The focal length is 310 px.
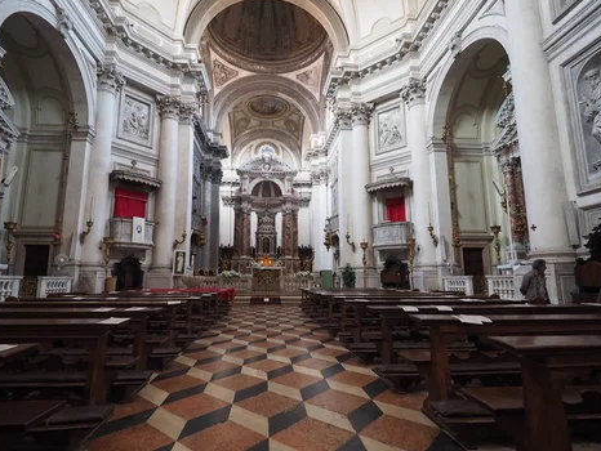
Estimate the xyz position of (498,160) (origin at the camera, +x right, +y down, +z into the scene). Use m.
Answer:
(5.99, -1.96, 9.78)

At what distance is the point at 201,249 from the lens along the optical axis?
56.1 feet

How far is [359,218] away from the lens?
11.8 meters

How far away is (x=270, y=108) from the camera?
80.7 feet

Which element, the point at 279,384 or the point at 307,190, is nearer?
the point at 279,384

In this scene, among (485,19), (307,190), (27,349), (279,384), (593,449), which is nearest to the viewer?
(27,349)

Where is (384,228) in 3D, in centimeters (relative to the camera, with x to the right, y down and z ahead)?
(293, 13, 1103)

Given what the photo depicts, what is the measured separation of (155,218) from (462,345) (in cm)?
1030

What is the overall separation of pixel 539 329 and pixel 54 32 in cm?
1087

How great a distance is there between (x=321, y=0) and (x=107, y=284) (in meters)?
13.9

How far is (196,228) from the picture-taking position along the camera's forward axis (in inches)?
590

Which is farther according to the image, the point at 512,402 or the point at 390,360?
the point at 390,360

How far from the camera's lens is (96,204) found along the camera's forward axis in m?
8.95

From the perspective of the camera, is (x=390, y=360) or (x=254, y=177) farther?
(x=254, y=177)

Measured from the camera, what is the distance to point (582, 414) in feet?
4.96

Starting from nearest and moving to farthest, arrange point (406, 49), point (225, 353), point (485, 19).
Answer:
1. point (225, 353)
2. point (485, 19)
3. point (406, 49)

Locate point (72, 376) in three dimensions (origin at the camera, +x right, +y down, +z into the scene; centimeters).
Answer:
(-150, 100, 197)

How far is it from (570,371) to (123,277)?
10.8 m

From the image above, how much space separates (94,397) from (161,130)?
11.2 meters

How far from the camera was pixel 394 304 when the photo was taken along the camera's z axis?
11.2 feet

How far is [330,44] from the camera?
58.3 ft

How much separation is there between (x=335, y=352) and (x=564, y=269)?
4149mm

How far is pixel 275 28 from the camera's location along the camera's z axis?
19.1 metres
